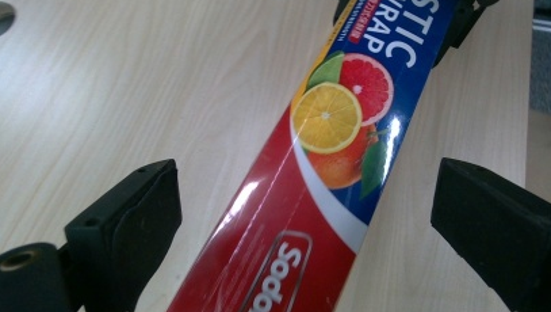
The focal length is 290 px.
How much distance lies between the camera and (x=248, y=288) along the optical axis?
101 millimetres

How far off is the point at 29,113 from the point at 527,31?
0.465m

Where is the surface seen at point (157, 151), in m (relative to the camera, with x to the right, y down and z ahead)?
(-0.098, -0.004, 0.246)

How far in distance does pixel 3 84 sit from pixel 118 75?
0.105 m

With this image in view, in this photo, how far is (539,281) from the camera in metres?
0.060

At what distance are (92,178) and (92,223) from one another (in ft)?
0.689

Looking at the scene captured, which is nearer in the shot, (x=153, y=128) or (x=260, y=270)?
(x=260, y=270)

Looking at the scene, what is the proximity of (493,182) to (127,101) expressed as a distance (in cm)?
27.1

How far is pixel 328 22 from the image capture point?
0.283 m

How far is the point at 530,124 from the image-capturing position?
0.985 ft

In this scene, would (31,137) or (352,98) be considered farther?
(31,137)

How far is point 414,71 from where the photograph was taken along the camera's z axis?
0.420 ft

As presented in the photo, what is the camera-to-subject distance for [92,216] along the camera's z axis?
0.206ft

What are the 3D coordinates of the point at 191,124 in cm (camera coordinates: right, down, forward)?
(-7.2, -2.7, 25.3)

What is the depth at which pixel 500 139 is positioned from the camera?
0.242m

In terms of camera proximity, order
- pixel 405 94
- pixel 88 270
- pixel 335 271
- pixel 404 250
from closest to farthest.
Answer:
pixel 88 270 < pixel 335 271 < pixel 405 94 < pixel 404 250

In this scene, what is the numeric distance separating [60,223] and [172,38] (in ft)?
0.612

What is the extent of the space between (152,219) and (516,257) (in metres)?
0.087

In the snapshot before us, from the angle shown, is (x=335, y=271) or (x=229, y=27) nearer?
(x=335, y=271)

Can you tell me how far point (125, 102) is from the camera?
0.261 metres

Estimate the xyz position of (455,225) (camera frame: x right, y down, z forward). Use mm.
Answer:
(52, 20, 85)

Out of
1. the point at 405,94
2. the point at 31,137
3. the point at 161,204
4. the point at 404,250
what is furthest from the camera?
the point at 31,137

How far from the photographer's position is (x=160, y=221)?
8.2cm
